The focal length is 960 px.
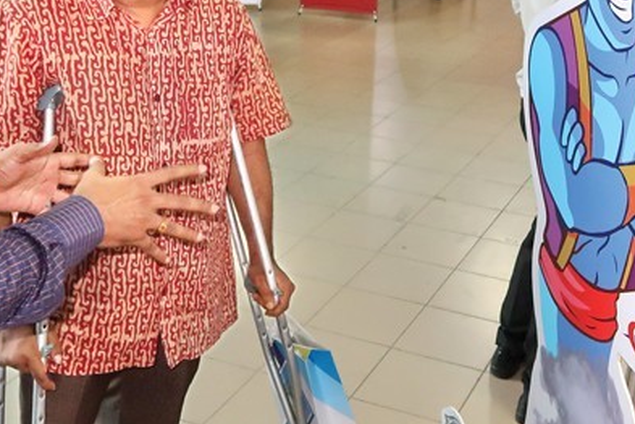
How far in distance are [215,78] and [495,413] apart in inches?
60.1

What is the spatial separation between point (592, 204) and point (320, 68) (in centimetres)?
496

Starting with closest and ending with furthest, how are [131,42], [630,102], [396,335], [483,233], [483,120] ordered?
[630,102], [131,42], [396,335], [483,233], [483,120]

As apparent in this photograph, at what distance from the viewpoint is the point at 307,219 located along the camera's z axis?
4.07 meters

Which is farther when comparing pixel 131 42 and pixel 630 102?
pixel 131 42

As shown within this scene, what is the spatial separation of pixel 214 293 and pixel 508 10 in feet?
22.0

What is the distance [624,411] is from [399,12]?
6831mm

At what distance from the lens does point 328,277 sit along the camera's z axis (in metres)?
3.60

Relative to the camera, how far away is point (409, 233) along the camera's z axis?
13.0ft

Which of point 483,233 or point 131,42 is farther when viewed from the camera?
point 483,233

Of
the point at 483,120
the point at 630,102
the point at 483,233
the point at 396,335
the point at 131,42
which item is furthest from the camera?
the point at 483,120

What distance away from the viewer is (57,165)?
1421mm

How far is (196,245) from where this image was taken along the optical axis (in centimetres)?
180

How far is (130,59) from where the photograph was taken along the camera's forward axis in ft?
5.50

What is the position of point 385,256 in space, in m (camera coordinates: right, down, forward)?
(0.27, 0.17, 3.77)

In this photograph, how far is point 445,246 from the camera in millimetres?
3850

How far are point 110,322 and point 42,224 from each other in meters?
0.55

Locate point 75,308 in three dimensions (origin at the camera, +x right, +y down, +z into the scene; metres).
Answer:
(-0.42, 0.17, 1.74)

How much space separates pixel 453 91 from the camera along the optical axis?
585 centimetres

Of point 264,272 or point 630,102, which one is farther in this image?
point 264,272

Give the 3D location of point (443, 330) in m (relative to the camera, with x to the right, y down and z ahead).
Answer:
(0.42, 0.39, 3.25)

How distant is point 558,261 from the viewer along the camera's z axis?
152cm

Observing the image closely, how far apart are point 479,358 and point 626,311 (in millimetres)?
1817
